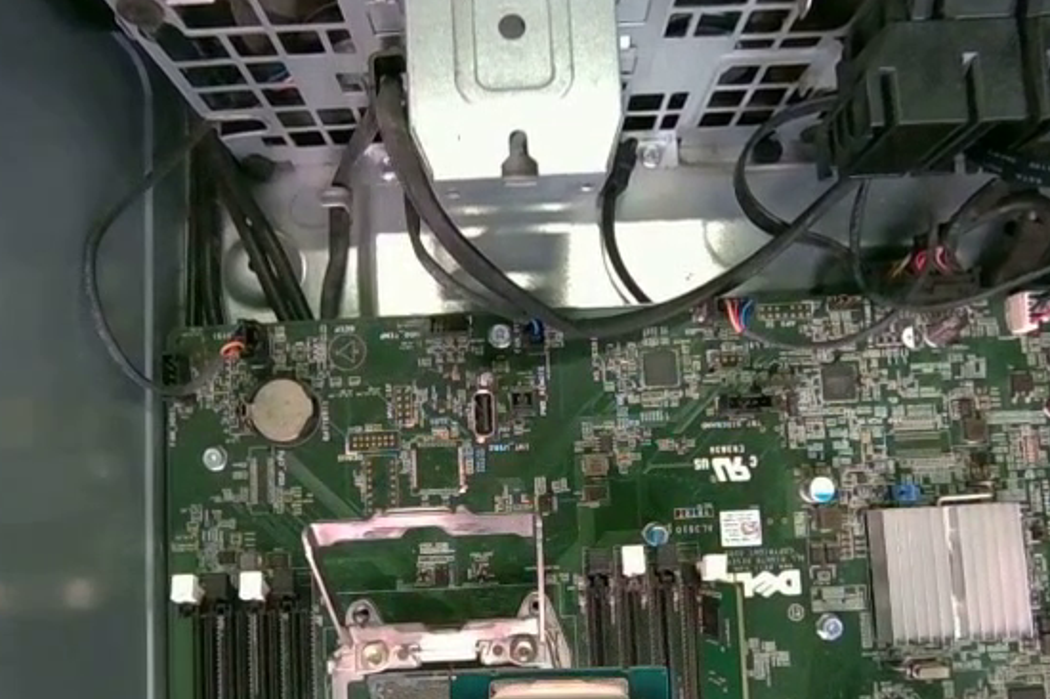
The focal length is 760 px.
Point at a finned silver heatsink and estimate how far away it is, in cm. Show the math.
Pixel: (951, 573)
Edge pixels: (873, 579), (1027, 569)
Size in pixels = sqrt((1027 - 873)**2 + (579 - 569)**2) = 154 px
Real size ~ 4.7 cm
Distance from the camera = focal length * real size / size in pixels = 760 * 4.7 / 154 = 23.2 cm
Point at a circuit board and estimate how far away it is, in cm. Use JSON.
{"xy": [684, 442], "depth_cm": 24.6}
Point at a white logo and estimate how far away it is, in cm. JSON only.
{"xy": [785, 583], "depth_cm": 24.1}
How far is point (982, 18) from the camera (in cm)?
17.8
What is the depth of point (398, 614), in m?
0.241
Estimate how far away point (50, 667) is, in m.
0.186
